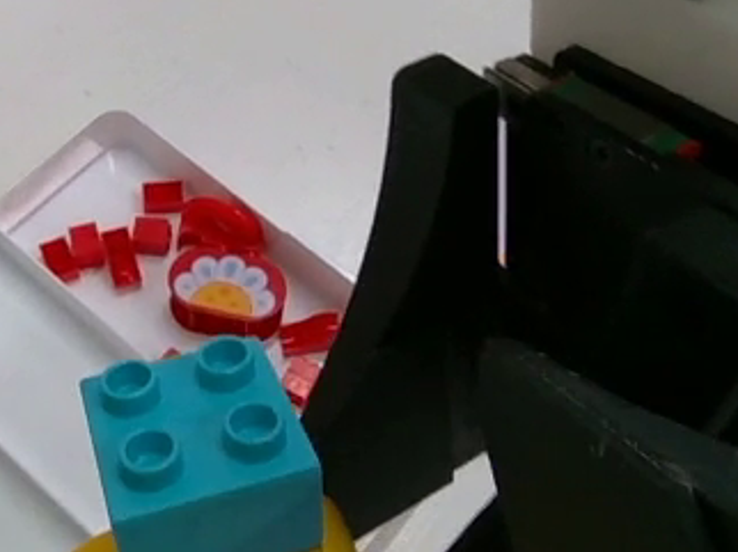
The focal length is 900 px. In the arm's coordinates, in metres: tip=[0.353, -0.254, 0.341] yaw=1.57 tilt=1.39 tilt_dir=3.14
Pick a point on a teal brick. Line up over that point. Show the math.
Teal brick: at (207, 461)
Where the gripper would land: (207, 360)
Offset right in the picture ~ 0.001 m
Offset up in the picture ~ -0.019 m
Picture right, in the arm's axes = (cos(yaw), sin(yaw)) = (cos(1.57), sin(1.57)) = (0.001, 1.000)
Picture up, in the arm's axes = (-sin(yaw), cos(yaw)) = (-1.000, 0.001)
Move = offset right * picture right + offset up * picture up = 0.001 * (0.001, 1.000) + (-0.019) * (-1.000, 0.001) = (0.019, 0.001) m
New position = tip + move = (0.353, -0.254) + (0.019, 0.001) = (0.372, -0.253) m
Distance to move = sqrt(0.019**2 + 0.001**2) = 0.019 m
Lined up before the move (within 0.02 m)? 0.019 < 0.02, so yes
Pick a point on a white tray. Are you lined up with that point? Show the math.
White tray: at (14, 495)
Where the gripper would land: (207, 360)
Offset right in the picture ~ -0.101 m
Offset up in the picture ~ 0.056 m (measured parallel to the ground, though from here the point appears below the landing spot)
Picture right, in the arm's axes = (cos(yaw), sin(yaw)) = (cos(1.57), sin(1.57)) = (0.001, 1.000)
Picture up, in the arm's axes = (-sin(yaw), cos(yaw)) = (-1.000, 0.001)
Move = offset right * picture right + offset up * picture up = -0.101 * (0.001, 1.000) + 0.056 * (-1.000, 0.001) = (-0.056, -0.101) m
New position = tip + move = (0.353, -0.254) + (-0.056, -0.101) = (0.297, -0.355) m
Distance to move = sqrt((-0.056)**2 + (-0.101)**2) = 0.115 m
Lined up (within 0.02 m)? 0.115 >= 0.02, so no
